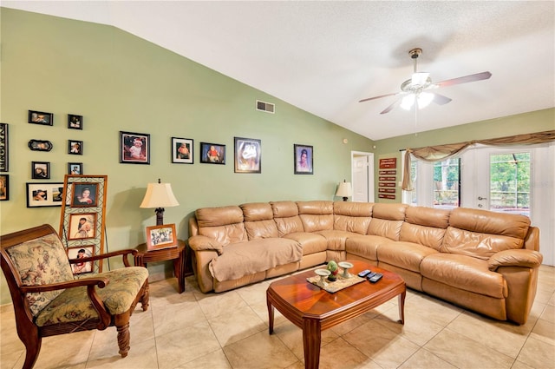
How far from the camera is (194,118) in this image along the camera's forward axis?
10.9ft

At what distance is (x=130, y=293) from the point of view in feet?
5.53

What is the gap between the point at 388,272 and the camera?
2.21 metres

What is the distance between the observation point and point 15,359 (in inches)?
65.8

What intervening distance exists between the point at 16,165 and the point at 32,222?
63cm

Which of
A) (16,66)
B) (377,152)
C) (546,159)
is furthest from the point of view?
(377,152)

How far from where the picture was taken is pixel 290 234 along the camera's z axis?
145 inches

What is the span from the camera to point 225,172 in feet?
11.8

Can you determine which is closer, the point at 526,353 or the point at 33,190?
the point at 526,353

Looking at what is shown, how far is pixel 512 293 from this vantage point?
6.54 ft

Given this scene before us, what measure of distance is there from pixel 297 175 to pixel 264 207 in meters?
1.08

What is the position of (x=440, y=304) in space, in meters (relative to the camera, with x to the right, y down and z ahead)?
(1.76, 1.29, 2.38)

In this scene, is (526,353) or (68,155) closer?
(526,353)

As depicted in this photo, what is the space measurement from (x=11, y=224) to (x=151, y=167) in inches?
56.9

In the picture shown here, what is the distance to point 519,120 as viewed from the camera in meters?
3.47

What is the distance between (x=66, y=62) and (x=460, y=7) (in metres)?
4.03

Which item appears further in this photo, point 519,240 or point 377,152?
point 377,152

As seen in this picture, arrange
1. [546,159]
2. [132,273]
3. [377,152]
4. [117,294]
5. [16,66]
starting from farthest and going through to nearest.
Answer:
[377,152] → [546,159] → [16,66] → [132,273] → [117,294]

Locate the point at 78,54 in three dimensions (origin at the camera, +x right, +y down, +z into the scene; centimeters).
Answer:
(-235, -153, 260)

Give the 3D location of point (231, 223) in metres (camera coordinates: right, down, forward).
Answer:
(-0.70, 0.60, 3.38)

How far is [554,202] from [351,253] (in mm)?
3104

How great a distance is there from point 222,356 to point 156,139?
8.82 ft

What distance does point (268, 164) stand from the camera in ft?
13.3
